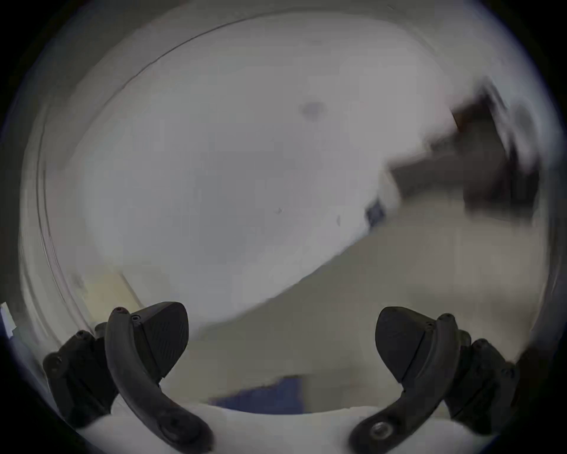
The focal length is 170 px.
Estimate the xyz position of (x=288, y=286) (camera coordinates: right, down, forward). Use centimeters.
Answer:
(3.1, 41.9, 115.0)

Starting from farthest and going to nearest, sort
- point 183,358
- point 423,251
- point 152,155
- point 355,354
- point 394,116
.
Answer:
1. point 394,116
2. point 152,155
3. point 183,358
4. point 423,251
5. point 355,354

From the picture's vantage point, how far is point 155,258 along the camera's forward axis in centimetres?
101.8

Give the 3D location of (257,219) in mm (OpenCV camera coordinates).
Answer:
(-174, -53, 1094)

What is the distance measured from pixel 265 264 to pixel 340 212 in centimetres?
64.2

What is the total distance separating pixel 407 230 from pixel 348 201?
47.4 centimetres

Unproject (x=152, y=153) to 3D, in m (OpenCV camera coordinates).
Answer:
(-1.010, -0.569, 0.950)

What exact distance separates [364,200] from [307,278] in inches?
28.37

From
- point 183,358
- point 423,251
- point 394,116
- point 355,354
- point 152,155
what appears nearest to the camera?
point 355,354

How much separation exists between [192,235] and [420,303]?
4.232 feet

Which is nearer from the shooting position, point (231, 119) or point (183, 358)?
point (183, 358)

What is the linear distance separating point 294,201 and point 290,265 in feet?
1.461

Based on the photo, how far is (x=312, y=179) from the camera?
1118 mm

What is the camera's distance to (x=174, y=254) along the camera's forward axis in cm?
103.8

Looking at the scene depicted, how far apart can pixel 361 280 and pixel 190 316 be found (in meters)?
1.252

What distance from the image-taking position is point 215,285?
3.583ft

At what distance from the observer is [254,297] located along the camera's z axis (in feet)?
3.713

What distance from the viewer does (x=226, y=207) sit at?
1062mm

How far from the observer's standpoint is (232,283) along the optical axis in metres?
1.106

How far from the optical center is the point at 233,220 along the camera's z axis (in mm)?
1075

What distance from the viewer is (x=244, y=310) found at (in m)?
1.076

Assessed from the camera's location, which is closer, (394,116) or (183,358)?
(183,358)
